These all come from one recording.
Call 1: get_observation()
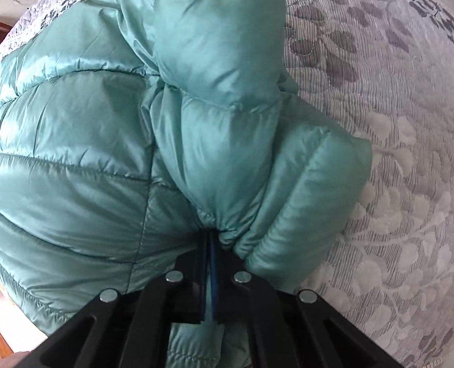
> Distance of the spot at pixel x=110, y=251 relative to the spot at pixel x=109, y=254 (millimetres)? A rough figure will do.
2
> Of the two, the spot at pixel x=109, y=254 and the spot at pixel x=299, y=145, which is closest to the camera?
spot at pixel x=299, y=145
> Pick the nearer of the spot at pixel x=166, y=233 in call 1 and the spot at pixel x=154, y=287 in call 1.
spot at pixel x=154, y=287 in call 1
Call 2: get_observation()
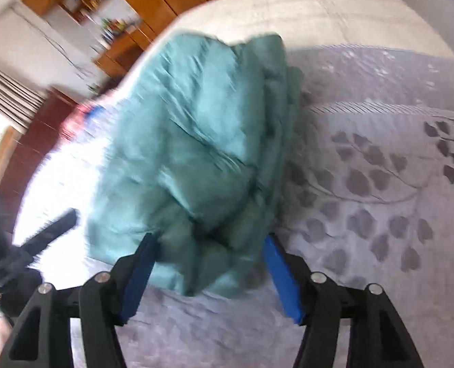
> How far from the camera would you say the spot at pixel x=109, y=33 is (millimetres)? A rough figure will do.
2146
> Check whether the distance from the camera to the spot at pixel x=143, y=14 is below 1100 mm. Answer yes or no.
No
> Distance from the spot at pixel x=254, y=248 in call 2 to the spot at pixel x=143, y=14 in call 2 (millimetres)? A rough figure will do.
2469
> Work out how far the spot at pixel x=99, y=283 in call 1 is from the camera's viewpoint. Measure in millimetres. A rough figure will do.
97
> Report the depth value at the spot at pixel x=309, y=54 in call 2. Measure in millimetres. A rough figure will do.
281
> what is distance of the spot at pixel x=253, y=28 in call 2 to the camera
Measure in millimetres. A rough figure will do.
404
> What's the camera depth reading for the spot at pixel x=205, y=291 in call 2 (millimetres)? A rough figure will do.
194
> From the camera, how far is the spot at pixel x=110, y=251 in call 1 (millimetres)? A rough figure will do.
100
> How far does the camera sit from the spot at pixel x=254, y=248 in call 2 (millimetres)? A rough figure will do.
160
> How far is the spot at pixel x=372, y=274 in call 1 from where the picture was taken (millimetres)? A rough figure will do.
103
